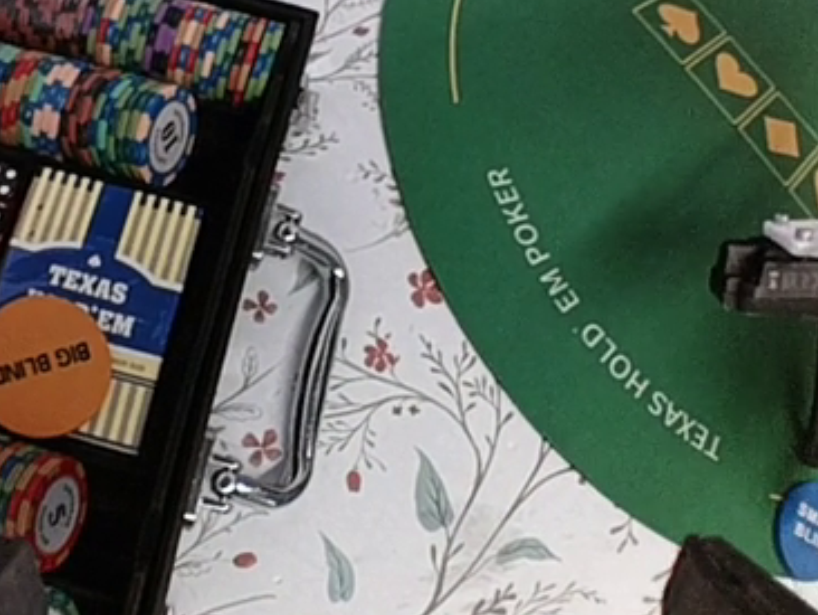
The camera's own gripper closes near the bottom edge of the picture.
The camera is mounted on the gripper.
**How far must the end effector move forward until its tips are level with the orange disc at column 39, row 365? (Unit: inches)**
Roughly 4.9 in ahead of the tips.

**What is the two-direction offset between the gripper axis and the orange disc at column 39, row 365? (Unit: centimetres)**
It's 10.5 cm to the left and 6.1 cm down in the gripper's frame.

